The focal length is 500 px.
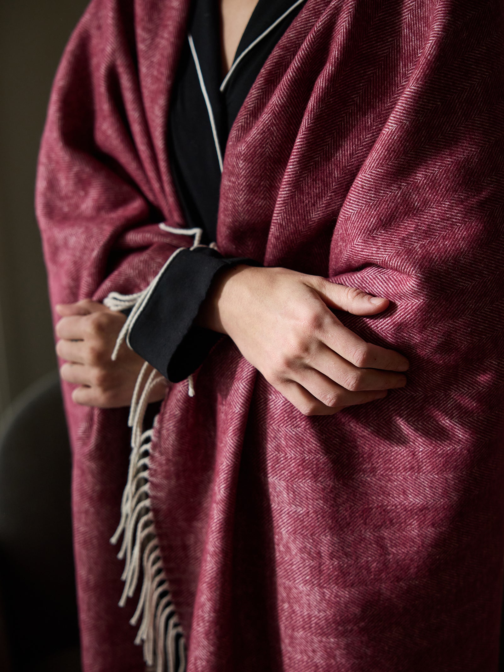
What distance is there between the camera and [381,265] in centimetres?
48

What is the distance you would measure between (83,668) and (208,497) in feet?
1.34

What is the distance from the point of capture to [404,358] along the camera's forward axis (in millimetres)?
492

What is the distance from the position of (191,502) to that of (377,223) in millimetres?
436

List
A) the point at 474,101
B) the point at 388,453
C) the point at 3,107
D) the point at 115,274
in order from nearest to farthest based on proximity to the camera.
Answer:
1. the point at 474,101
2. the point at 388,453
3. the point at 115,274
4. the point at 3,107

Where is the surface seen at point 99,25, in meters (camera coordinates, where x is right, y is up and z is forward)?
(-0.21, 0.43, 0.69)

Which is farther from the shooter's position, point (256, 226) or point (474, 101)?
point (256, 226)

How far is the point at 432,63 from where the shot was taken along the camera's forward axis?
1.43 ft

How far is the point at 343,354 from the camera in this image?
18.7 inches

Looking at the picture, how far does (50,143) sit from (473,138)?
1.83 feet

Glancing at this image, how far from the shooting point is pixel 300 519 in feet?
1.82

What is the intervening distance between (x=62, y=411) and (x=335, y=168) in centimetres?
71

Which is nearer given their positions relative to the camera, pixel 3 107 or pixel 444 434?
pixel 444 434

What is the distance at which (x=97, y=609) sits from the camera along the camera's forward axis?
731 mm

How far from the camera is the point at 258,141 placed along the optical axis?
1.70 feet

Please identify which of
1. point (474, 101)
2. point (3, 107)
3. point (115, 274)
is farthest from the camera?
point (3, 107)

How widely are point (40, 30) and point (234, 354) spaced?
2.41 ft

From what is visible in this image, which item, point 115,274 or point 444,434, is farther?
point 115,274

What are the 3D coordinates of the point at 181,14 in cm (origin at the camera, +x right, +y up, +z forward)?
(-9, 40, 62)

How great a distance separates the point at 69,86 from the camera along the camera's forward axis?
0.70 meters

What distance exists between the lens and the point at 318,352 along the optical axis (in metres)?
0.49

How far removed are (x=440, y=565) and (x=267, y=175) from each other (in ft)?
1.53

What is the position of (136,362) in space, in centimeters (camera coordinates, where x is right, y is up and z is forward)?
(-15, -3, 66)
